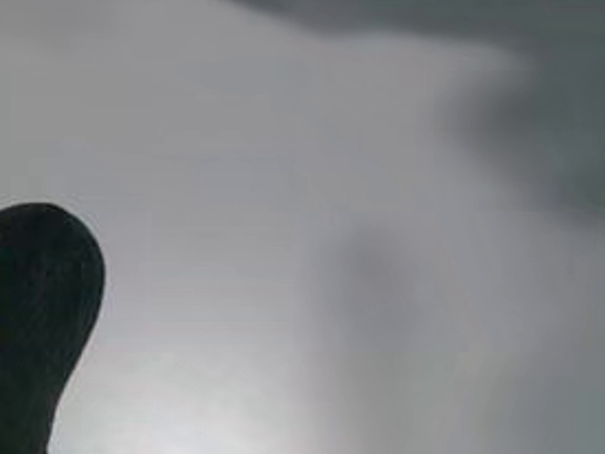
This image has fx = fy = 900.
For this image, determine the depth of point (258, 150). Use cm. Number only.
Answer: 30.2
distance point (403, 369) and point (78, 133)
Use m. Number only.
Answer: 0.141
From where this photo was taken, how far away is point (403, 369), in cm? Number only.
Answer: 25.1
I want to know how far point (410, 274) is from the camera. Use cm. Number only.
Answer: 26.9
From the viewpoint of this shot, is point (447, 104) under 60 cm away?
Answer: yes
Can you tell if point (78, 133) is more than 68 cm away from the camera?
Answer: no
